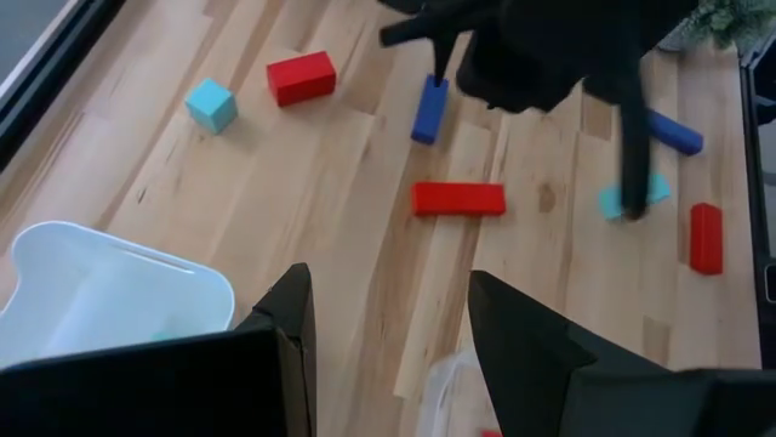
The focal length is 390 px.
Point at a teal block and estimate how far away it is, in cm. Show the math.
Pixel: (211, 103)
Opposite edges: (196, 121), (228, 89)
Size in the image = √((228 − 196)² + (121 − 89)²) = 45 px
Physical size ≈ 4.1 cm
Depth = focal length × physical size ÷ size in the image = 390 × 4.1 ÷ 45 = 35.5 cm
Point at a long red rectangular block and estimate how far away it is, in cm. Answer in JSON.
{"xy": [705, 213], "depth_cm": 42.4}
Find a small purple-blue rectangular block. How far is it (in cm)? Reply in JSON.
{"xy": [429, 115], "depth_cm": 39.9}
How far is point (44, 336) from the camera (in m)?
0.283
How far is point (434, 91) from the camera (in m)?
0.412
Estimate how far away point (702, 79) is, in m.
0.514
